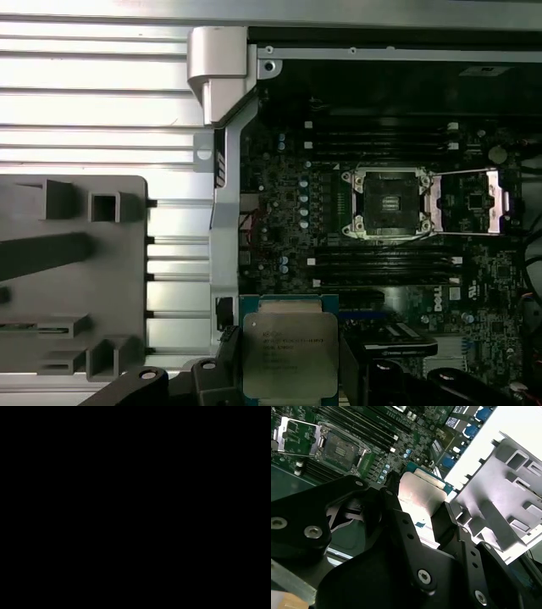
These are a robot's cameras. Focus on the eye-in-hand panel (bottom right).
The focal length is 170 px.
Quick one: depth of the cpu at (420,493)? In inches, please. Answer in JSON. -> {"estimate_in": 5.8}
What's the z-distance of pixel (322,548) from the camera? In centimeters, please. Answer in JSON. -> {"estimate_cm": 6.2}
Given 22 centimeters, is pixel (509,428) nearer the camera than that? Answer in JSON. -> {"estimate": false}
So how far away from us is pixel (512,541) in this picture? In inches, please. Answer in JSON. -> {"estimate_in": 10.4}
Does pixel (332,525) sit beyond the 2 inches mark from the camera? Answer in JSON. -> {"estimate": true}
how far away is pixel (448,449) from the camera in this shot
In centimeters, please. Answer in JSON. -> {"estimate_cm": 20.7}
